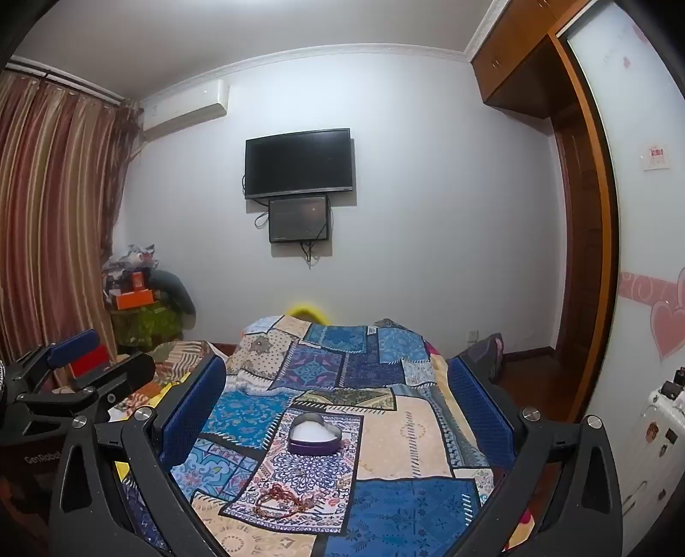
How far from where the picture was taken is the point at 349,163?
1568 millimetres

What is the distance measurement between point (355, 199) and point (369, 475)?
1.581 metres

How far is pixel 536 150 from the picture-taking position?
1454 mm

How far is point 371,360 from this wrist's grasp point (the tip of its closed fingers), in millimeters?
846

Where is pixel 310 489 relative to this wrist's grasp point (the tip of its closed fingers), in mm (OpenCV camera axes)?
(-36, 279, 185)

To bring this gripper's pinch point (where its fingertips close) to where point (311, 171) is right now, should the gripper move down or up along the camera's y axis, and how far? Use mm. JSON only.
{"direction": "up", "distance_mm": 752}

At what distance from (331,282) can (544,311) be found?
1.755 meters

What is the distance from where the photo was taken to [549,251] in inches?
61.87

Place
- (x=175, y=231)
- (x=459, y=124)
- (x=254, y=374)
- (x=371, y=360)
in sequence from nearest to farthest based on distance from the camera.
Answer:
(x=254, y=374) < (x=371, y=360) < (x=459, y=124) < (x=175, y=231)

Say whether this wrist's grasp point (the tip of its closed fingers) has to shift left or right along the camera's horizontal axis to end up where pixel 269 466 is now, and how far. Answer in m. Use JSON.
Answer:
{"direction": "left", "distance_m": 0.110}

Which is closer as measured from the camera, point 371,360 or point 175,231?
point 371,360

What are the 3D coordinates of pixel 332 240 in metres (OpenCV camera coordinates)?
(-0.010, -0.281, 1.727)

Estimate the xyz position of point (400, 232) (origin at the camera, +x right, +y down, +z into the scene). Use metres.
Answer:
(0.438, -0.331, 1.679)

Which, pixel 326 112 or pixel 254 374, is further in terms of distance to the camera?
pixel 326 112

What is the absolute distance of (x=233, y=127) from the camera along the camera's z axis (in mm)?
1663

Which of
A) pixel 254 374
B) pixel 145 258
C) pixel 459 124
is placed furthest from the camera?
pixel 145 258

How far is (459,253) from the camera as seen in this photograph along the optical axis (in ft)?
5.451

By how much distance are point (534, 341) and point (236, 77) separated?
330.2 centimetres

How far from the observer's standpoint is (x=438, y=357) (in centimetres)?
92.8

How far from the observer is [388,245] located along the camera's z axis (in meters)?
1.698

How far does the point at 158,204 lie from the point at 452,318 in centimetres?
249.2

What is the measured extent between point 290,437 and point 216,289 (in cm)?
166.3

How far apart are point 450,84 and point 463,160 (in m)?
0.668

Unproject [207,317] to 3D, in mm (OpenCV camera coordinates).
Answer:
(-982, 263, 1892)

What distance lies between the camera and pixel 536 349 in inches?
67.03

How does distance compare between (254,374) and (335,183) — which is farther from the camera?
(335,183)

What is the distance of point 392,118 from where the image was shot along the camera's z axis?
155.9cm
